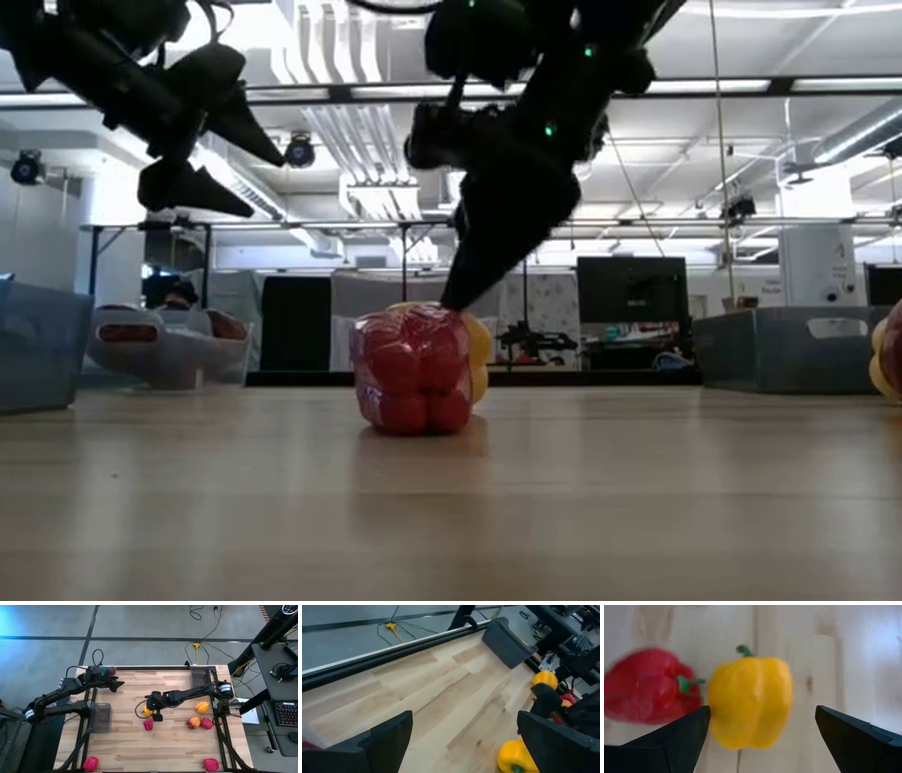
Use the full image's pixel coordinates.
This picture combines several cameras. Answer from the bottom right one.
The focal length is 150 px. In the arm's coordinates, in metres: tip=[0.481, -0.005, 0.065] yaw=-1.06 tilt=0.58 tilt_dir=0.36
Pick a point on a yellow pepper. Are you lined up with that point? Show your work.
Yellow pepper: pixel (750, 707)
Going straight down, the gripper lands at: (766, 715)
Error right in the image ≈ -0.012 m
Error up in the image ≈ 0.005 m
Image right, in the arm's axes = (cos(yaw), sin(yaw)) = (cos(-1.06), sin(-1.06)) = (0.489, -0.872)
Image up, in the arm's axes = (-sin(yaw), cos(yaw)) = (0.872, 0.489)
Move = error right × image right + error up × image up = -0.012 × (0.489, -0.872) + 0.005 × (0.872, 0.489) = (-0.002, 0.013) m
Target = tip + move = (0.481, -0.005) + (-0.002, 0.013) = (0.479, 0.008) m
Length of the move = √((-0.002)² + 0.013²) = 0.013 m
Lined up (within 0.02 m)? 0.013 < 0.02, so yes
